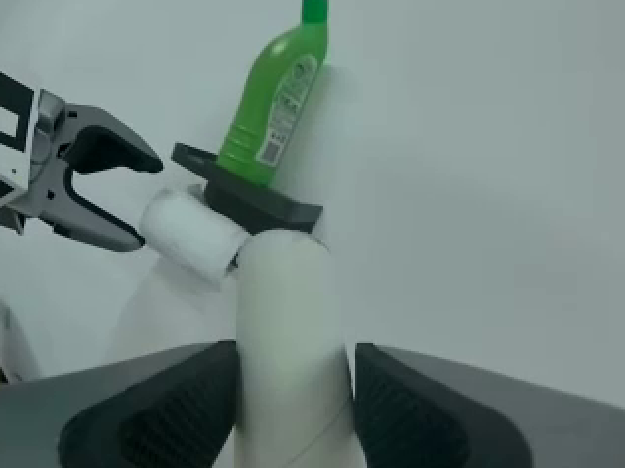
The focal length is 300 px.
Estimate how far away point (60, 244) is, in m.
0.573
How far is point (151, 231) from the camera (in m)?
0.296
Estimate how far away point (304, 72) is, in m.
0.312
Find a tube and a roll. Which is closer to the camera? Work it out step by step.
Tube: at (294, 375), depth: about 9.5 cm
Roll: at (189, 234), depth: about 28.9 cm
Compare the depths: 9.5 < 28.9
Closer to the camera: tube
